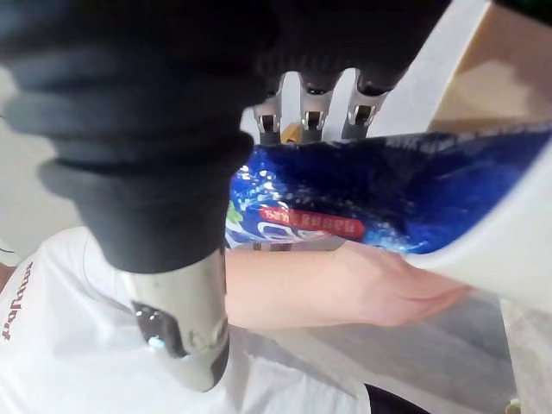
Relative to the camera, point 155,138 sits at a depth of 47 mm.
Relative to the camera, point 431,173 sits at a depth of 93 mm.
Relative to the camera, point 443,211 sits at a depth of 93 mm.
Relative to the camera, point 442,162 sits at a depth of 92 mm.
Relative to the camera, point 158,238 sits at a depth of 70 mm.
